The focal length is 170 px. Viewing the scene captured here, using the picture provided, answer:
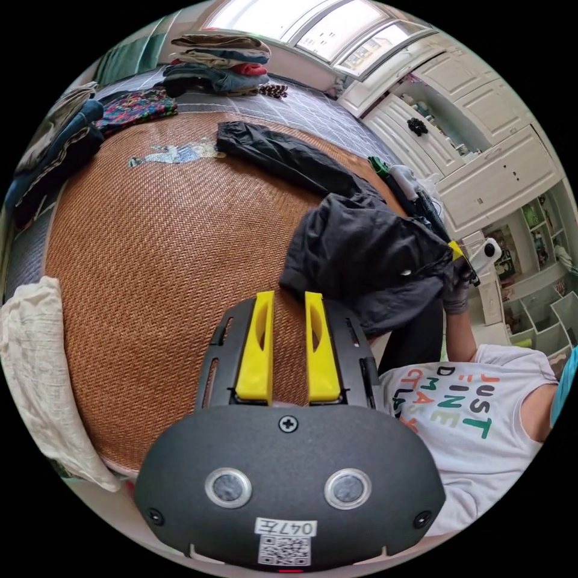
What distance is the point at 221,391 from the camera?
0.198ft

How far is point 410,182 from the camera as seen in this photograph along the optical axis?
29.61 inches

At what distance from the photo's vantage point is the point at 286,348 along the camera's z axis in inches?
8.03

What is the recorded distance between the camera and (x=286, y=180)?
1.022 feet

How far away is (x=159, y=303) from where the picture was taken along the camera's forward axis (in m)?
0.147

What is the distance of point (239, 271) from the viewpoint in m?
0.206

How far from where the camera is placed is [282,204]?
283mm

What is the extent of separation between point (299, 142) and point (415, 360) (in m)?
0.762

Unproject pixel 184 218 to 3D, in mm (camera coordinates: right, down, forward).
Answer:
(-142, -98, 186)

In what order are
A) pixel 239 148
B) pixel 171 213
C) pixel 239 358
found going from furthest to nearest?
pixel 239 148, pixel 171 213, pixel 239 358

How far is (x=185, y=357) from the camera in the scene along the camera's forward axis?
0.144 m

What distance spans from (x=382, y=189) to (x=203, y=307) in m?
0.920

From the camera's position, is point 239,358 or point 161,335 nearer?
point 239,358

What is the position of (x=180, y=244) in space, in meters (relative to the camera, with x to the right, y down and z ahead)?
(-0.134, -0.058, 0.173)

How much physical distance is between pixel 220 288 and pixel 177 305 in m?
0.052

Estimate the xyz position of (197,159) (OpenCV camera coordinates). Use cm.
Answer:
(-17.5, -24.9, 22.7)

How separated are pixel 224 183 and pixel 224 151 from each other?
108 mm

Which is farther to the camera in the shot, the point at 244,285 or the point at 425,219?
the point at 425,219

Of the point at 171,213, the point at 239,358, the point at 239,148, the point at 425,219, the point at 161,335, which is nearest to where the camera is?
the point at 239,358

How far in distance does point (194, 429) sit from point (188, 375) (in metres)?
0.129

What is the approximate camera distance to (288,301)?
22.4 cm

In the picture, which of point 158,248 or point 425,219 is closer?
point 158,248

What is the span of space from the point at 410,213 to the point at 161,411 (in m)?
1.214
